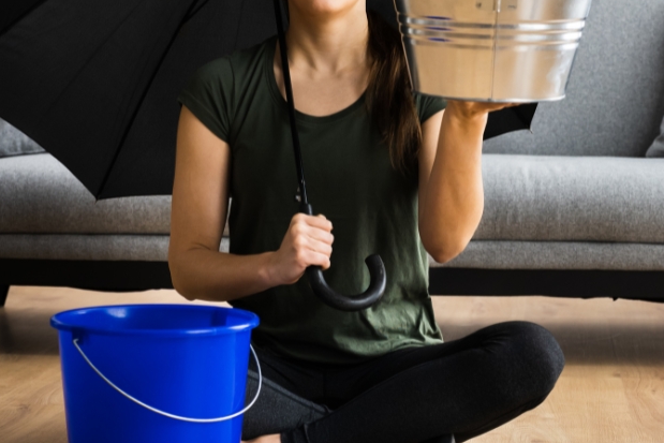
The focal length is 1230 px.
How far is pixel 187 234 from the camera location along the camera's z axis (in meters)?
1.72

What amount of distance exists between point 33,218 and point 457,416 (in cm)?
118

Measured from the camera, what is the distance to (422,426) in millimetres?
1719

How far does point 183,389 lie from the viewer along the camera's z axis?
1513mm

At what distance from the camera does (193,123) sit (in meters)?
1.73

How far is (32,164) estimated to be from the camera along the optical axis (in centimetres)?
268

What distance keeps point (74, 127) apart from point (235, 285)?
1.27 feet

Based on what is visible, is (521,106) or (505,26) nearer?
(505,26)

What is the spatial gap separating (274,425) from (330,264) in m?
0.25

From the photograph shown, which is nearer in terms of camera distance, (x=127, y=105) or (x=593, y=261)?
(x=127, y=105)

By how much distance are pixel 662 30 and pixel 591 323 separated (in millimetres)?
745

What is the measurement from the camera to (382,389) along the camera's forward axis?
1.71 metres

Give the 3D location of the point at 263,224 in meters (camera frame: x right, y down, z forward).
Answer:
(-0.10, 0.00, 1.76)

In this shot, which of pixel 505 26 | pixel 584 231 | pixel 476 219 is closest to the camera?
pixel 505 26

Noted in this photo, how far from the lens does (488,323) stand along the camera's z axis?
3.06m

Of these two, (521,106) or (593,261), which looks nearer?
(521,106)

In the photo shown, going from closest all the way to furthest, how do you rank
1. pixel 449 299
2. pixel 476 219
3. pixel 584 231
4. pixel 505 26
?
pixel 505 26, pixel 476 219, pixel 584 231, pixel 449 299

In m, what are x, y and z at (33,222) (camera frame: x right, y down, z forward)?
(-0.62, 0.00, 2.55)

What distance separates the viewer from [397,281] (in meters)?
1.79

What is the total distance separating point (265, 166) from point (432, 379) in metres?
0.38

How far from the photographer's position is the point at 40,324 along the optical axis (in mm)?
2975

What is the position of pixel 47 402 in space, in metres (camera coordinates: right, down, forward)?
(-0.51, 0.33, 2.26)

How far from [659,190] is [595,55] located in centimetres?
67
